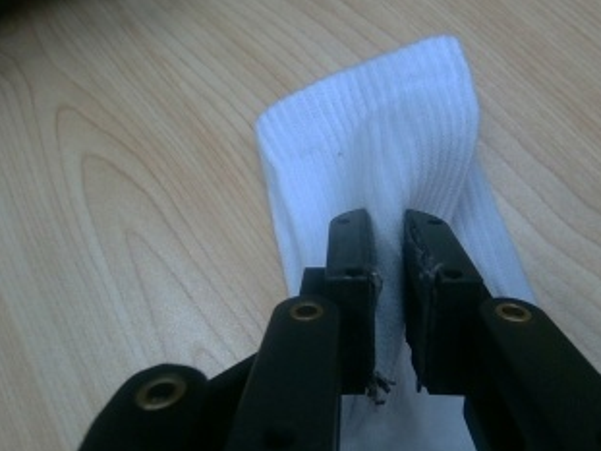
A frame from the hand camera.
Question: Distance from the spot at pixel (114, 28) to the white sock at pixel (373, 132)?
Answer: about 14.0 cm

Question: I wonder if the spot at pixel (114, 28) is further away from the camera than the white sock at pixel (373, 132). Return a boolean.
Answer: true

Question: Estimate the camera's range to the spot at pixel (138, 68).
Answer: about 18.1 cm

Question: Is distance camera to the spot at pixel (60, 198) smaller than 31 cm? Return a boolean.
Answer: true

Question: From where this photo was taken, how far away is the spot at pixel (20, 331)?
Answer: about 14.6 cm

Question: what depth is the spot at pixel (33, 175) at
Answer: about 17.0 cm

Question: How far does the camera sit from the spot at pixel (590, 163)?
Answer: about 13.2 cm

